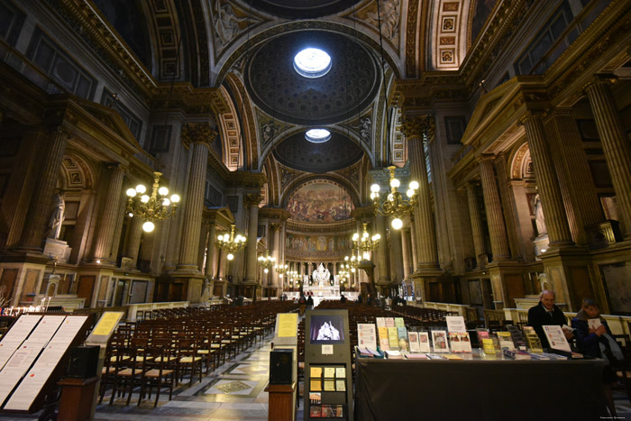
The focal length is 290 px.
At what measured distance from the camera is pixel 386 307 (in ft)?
48.5

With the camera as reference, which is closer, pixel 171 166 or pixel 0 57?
pixel 0 57

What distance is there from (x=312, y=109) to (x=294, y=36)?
21.0 ft

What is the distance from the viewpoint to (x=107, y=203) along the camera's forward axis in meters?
10.9

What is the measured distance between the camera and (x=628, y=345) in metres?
4.00

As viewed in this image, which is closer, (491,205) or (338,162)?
(491,205)

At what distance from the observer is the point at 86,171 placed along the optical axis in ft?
36.1

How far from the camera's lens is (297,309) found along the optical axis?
15.5 m

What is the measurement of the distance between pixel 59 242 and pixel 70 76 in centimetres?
571

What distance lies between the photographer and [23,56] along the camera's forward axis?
807 centimetres

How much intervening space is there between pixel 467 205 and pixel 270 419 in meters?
12.0

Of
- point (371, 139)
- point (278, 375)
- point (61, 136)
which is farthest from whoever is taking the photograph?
point (371, 139)

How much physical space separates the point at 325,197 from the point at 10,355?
1505 inches

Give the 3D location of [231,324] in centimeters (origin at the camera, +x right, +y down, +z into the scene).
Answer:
(-186, 253, 638)

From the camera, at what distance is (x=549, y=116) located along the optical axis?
790 centimetres

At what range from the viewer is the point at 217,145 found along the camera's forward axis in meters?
22.9

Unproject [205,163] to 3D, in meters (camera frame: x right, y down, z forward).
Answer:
(-5.65, -2.40, 14.77)

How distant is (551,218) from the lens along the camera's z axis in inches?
287

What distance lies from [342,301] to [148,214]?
1358 centimetres

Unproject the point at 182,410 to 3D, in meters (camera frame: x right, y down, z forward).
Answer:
(-1.52, 2.29, 3.30)

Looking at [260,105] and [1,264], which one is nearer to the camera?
[1,264]

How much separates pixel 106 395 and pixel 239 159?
71.9ft

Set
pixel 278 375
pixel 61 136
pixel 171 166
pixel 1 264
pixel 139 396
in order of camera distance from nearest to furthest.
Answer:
pixel 278 375 → pixel 139 396 → pixel 1 264 → pixel 61 136 → pixel 171 166
